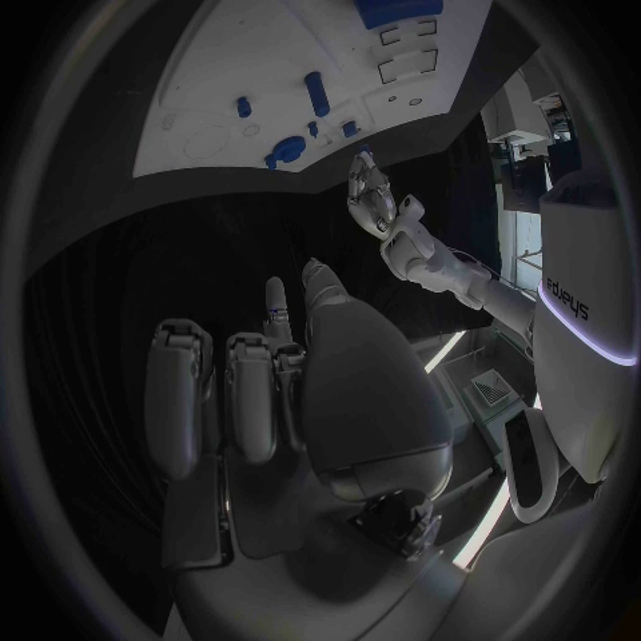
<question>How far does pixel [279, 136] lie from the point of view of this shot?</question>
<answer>0.233 meters</answer>
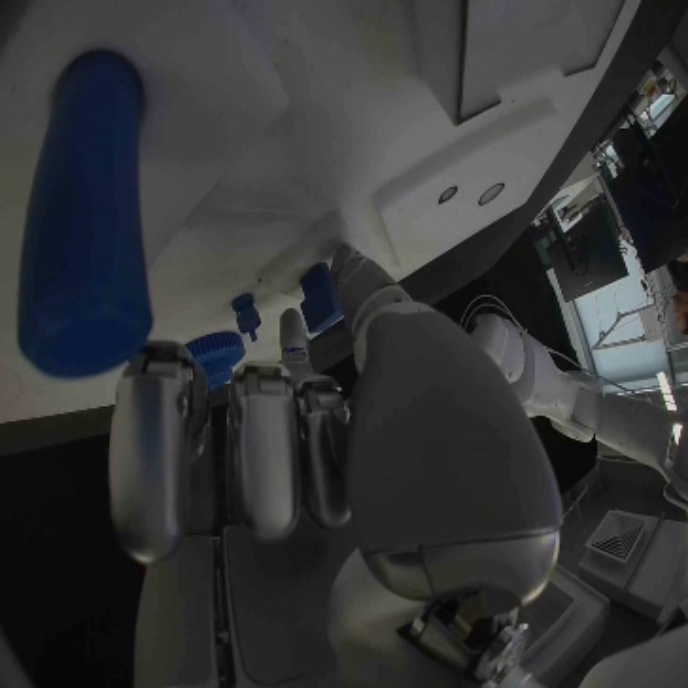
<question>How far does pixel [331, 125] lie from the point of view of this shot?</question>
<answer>0.071 meters</answer>
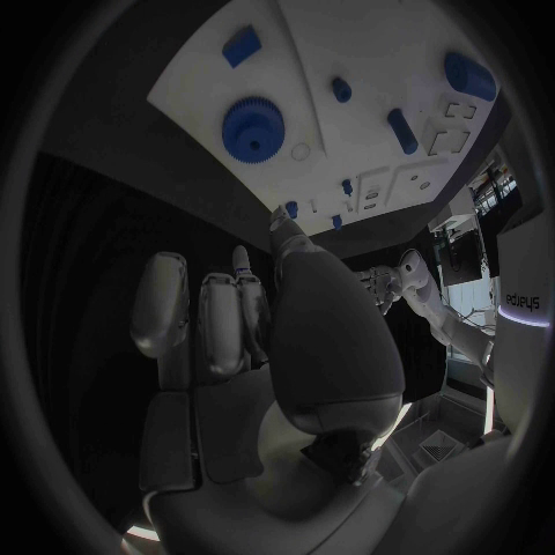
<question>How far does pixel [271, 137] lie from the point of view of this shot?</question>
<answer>0.121 meters</answer>
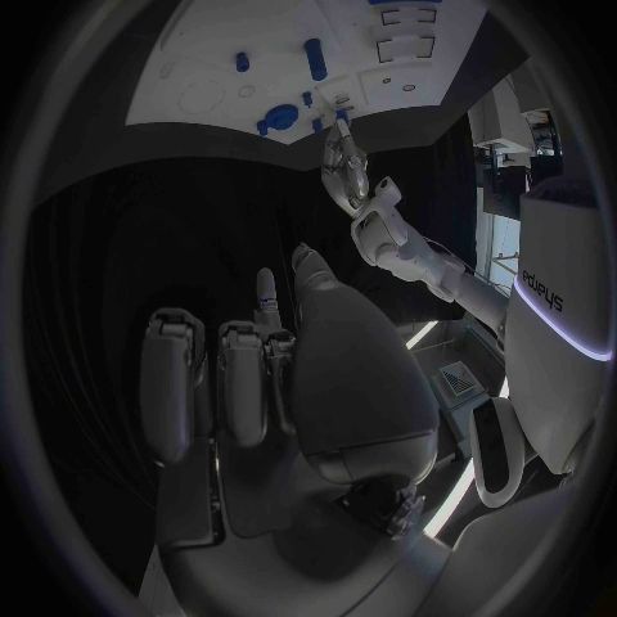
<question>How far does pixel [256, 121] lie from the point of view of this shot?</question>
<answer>0.245 meters</answer>
